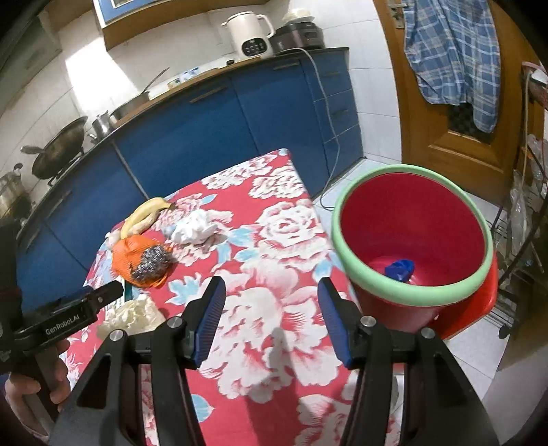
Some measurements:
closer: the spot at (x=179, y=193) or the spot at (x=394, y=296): The spot at (x=394, y=296)
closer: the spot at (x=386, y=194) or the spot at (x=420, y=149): The spot at (x=386, y=194)
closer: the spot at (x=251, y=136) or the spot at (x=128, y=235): The spot at (x=128, y=235)
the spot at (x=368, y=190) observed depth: 32.5 cm
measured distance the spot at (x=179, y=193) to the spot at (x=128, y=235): 16.5 cm
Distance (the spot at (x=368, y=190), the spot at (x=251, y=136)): 60.5 cm
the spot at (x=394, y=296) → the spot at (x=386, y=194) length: 22.2 cm
